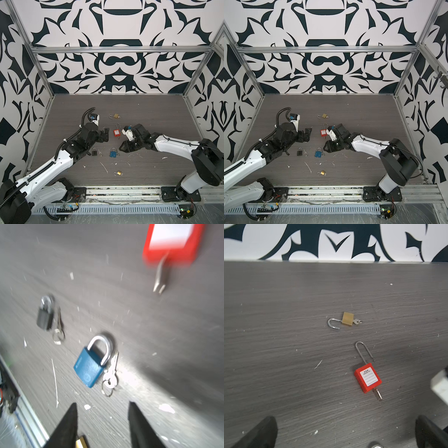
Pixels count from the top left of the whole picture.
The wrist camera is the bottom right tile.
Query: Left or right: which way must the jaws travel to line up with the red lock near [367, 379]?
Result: Right.
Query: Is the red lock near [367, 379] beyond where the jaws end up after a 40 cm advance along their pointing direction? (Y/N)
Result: N.
